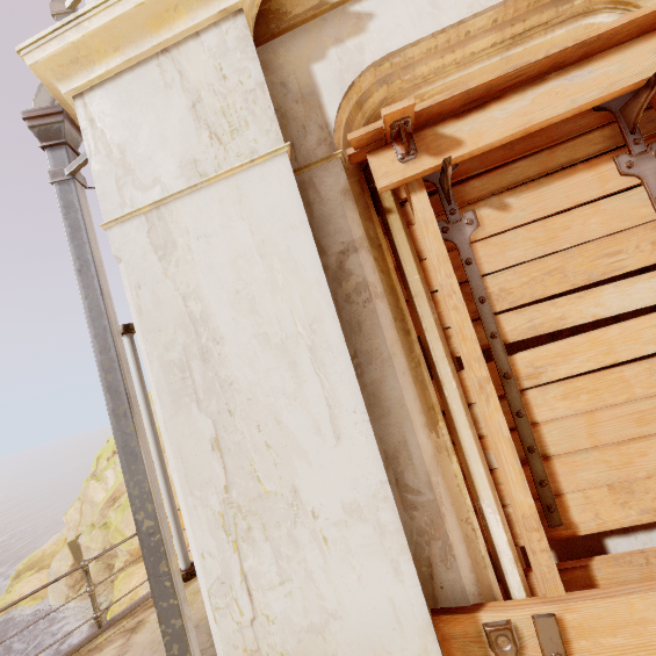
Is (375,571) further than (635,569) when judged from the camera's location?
No

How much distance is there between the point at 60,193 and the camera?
2067mm

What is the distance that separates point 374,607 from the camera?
1.56m

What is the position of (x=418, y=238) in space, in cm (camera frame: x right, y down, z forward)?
(47, -47, 194)

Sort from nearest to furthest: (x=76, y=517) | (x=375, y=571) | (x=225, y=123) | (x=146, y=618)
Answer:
(x=375, y=571)
(x=225, y=123)
(x=146, y=618)
(x=76, y=517)

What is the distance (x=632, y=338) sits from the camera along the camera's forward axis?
1737 mm

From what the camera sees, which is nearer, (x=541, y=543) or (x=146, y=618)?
(x=541, y=543)

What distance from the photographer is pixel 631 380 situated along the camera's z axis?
1.74 metres

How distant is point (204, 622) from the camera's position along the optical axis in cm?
497

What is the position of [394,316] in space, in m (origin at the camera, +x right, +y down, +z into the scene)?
(0.33, -0.06, 1.87)

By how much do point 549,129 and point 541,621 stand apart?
7.26 ft

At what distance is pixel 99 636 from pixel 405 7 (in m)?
7.73

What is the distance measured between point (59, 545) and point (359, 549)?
4637 centimetres

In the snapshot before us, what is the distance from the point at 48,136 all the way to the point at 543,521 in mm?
3325

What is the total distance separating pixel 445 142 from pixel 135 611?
7348 millimetres

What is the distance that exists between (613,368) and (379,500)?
1.26m

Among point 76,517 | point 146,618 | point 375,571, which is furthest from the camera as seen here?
point 76,517

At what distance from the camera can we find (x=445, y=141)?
167 cm

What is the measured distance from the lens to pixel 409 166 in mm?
1710

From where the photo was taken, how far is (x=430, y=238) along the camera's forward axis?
1.77 meters

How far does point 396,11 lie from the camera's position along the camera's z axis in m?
1.77

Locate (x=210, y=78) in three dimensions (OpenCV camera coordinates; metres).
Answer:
(-0.56, -1.18, 1.72)

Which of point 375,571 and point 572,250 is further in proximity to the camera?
point 572,250
